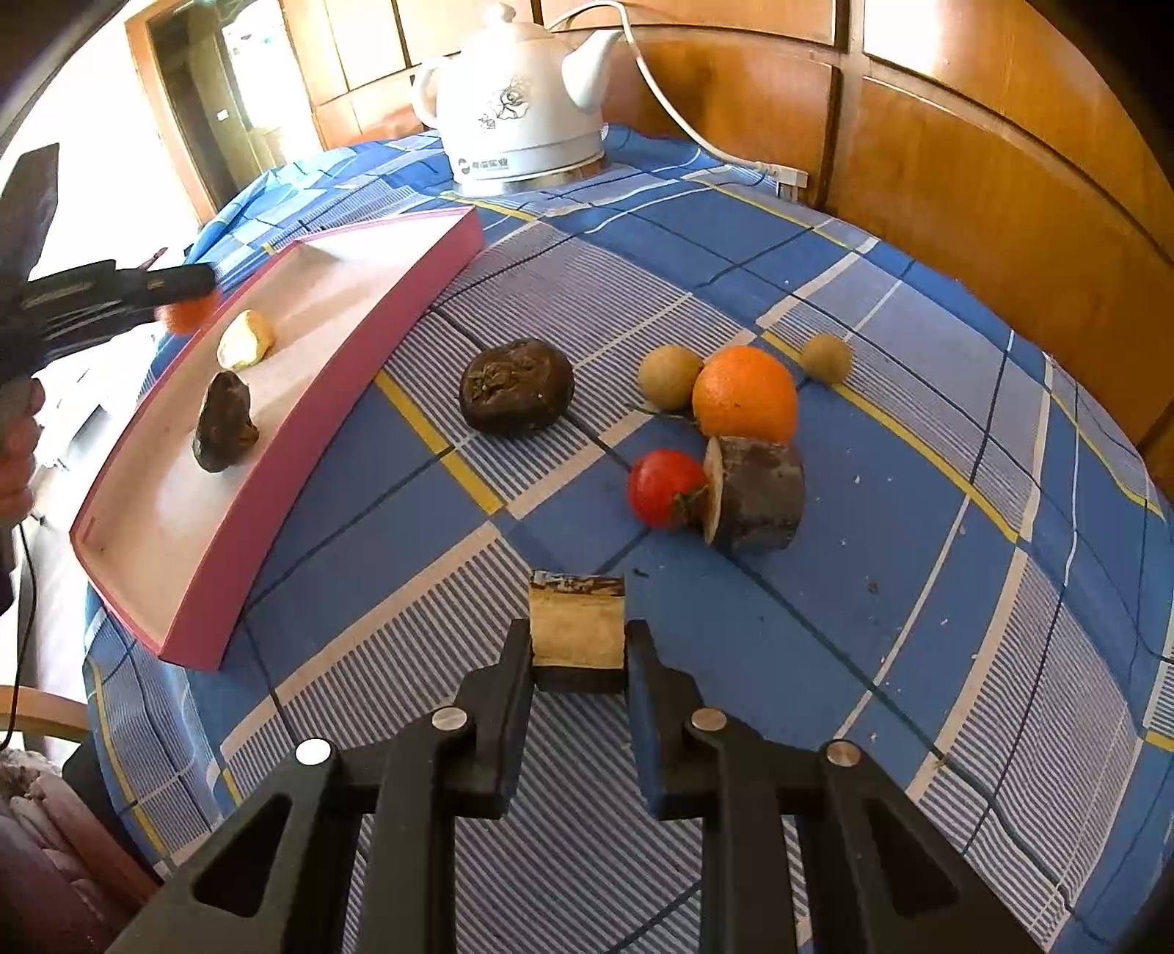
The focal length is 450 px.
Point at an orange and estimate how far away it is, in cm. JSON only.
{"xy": [743, 392], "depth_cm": 14.1}
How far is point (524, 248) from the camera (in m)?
0.250
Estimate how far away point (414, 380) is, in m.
0.195
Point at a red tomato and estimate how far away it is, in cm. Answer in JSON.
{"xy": [662, 481], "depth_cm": 13.8}
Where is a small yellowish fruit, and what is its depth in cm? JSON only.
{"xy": [670, 369], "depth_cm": 16.4}
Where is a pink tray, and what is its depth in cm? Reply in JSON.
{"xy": [197, 521], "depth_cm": 16.7}
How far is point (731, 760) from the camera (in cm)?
6.6
